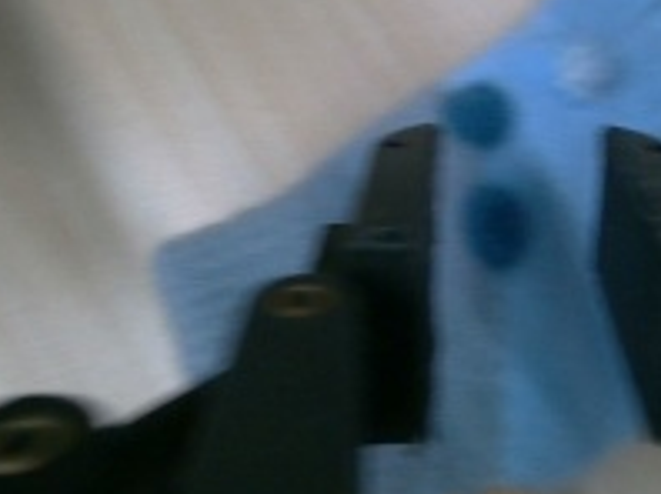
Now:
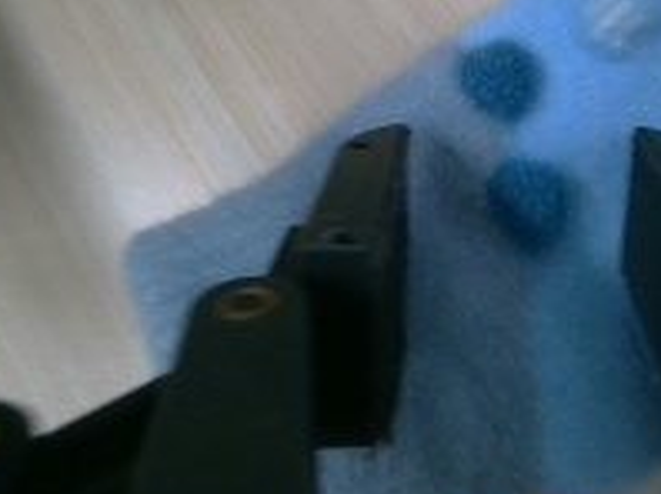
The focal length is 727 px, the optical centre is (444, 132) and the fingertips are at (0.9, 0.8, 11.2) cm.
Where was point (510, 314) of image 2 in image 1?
[481, 324]
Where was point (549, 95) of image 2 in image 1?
[523, 131]
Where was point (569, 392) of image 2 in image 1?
[523, 391]
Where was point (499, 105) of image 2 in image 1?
[480, 137]
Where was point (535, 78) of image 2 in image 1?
[511, 117]
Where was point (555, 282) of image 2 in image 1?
[518, 298]
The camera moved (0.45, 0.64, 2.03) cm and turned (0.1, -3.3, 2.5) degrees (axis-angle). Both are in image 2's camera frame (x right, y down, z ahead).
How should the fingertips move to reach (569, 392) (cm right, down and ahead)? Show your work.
Match in image 1: (523, 391)
Lens distortion: small
With the camera's turn undone = (523, 391) rotated by (-0.1, 3.3, -2.5) degrees = (577, 390)
Shift in x = 577 - 569 = 8 px, too small to triangulate
Depth ~ 9.0 cm
Right of the camera = (x - centre x) * depth / focal length = (569 - 444) * 9.0 / 727 = 1.5 cm
Down from the camera = (y - centre y) * depth / focal length = (392 - 132) * 9.0 / 727 = 3.2 cm
From the fingertips = (right, down, depth) - fingertips = (1.5, 3.2, 9.0) - (0.9, 0.8, 11.2) = (0.6, 2.4, -2.2) cm
Between the fingers? maybe
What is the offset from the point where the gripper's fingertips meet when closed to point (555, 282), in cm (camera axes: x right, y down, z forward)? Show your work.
Match in image 1: (518, 298)
Lens distortion: small, but the shift is too small to rely on once the turn is undone
Depth ~ 9.3 cm
Right of the camera = (x - centre x) * depth / focal length = (555 - 444) * 9.3 / 727 = 1.4 cm
Down from the camera = (y - centre y) * depth / focal length = (282 - 132) * 9.3 / 727 = 1.9 cm
From the fingertips = (right, down, depth) - fingertips = (1.4, 1.9, 9.3) - (0.9, 0.8, 11.2) = (0.5, 1.1, -1.9) cm
Between the fingers? yes
